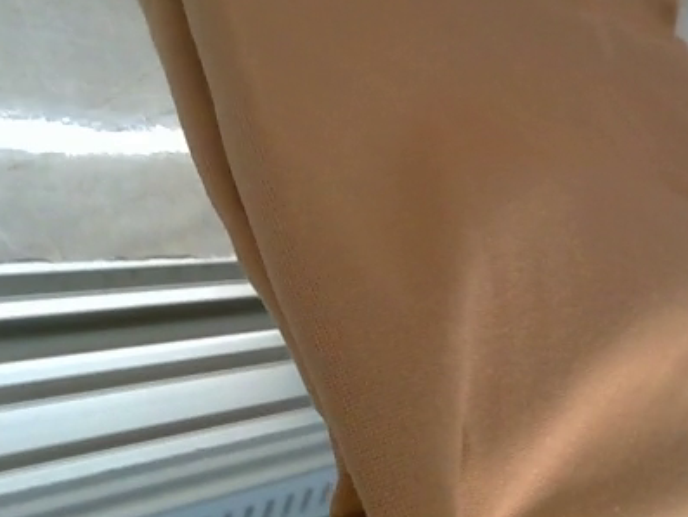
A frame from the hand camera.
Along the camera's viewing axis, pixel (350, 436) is 8 cm out.
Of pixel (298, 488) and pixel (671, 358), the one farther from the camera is pixel (298, 488).
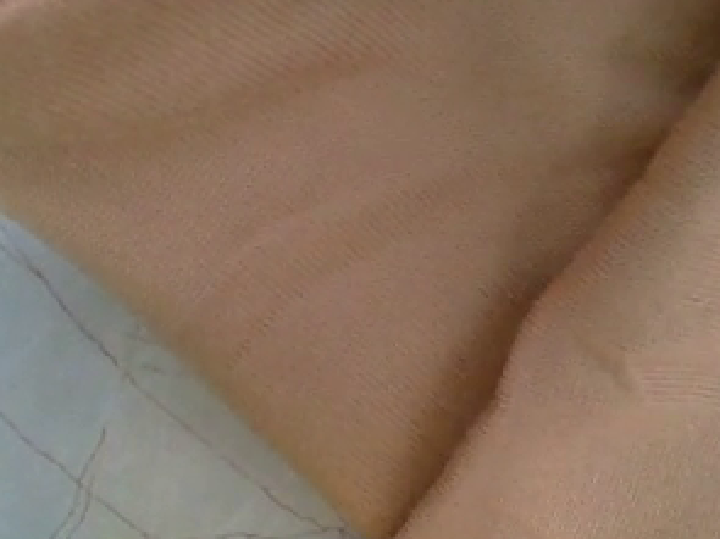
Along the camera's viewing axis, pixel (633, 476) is 9 cm out.
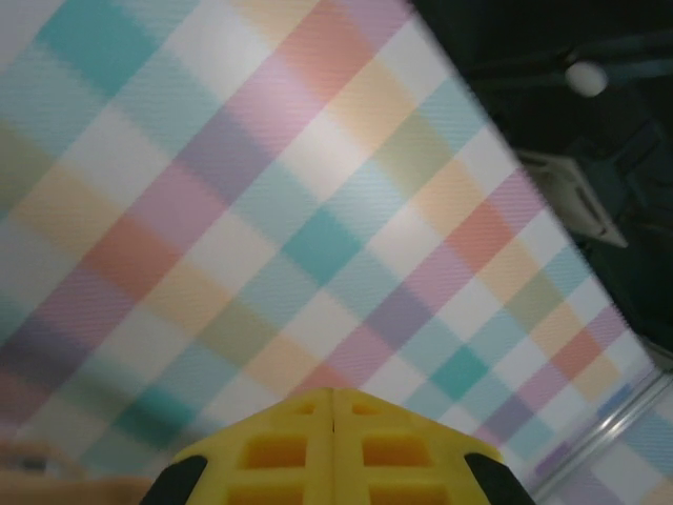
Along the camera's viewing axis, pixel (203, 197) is 50 cm out.
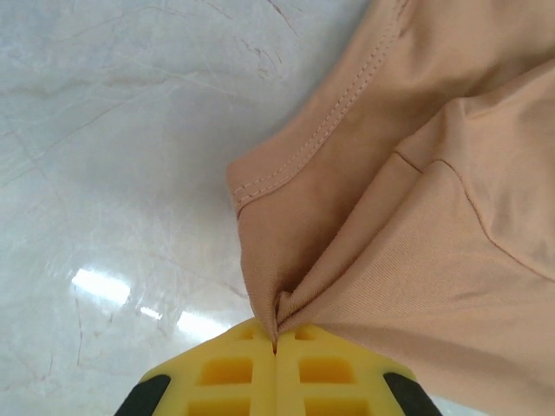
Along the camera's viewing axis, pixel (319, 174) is 12 cm out.
